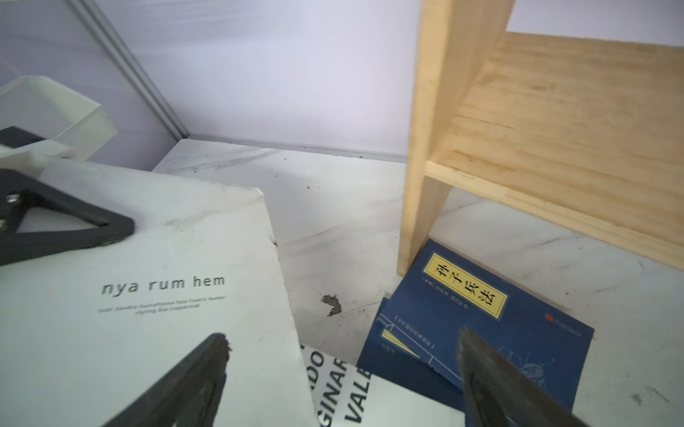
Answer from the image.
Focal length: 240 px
Q1. Suppose the navy book at (450, 295) is to be moved into the thick white book at (117, 316)'s column of the photo. Is the needed shift toward the left?
1) yes
2) no
A1. 1) yes

Q2. In pixel coordinates, is x of the thick white book at (117, 316) minus x of the navy book at (450, 295) negative or positive?
1) negative
2) positive
A2. 1) negative

Q3. In 'the navy book at (450, 295) is ___ the camera than the thick white book at (117, 316)', which phrase, closer to or farther from, would make the sentence right?
1) closer to
2) farther from
A3. 2) farther from

Q4. If a second camera were placed far out along the first camera's view direction, facing back at it, which object would it see as closer, the navy book at (450, 295) or the thick white book at (117, 316)?
1) the thick white book
2) the navy book
A4. 2) the navy book

